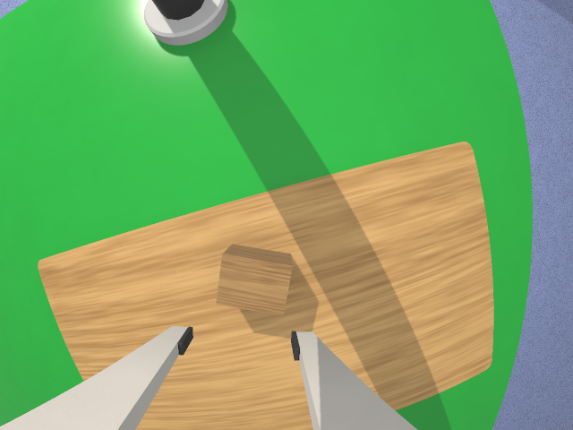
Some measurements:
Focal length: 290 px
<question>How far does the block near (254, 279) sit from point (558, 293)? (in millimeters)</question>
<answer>About 1515mm.</answer>
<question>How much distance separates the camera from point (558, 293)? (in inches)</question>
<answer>I'd estimate 36.4in.</answer>
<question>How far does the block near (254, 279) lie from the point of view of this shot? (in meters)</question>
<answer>0.225m.</answer>
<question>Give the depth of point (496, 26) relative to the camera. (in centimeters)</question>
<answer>It's 25.9cm away.</answer>
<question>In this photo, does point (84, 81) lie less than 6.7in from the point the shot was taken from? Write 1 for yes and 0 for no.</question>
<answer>0</answer>
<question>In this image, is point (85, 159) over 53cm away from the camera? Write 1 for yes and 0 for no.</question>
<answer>0</answer>
